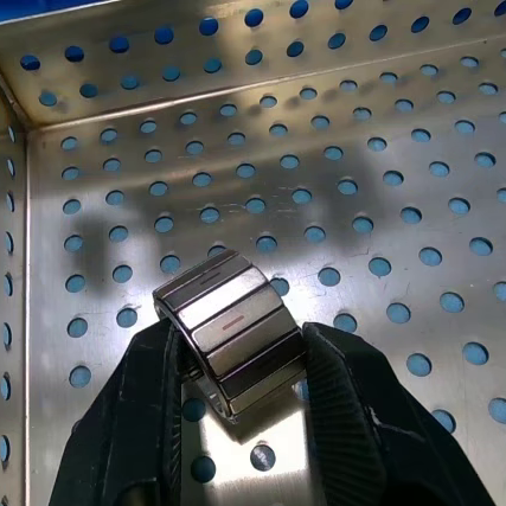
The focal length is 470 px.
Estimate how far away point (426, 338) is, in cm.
12.1
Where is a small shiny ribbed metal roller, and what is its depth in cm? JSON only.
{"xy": [236, 325], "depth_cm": 9.5}
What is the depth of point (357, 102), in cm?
16.3
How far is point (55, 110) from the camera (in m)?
0.17
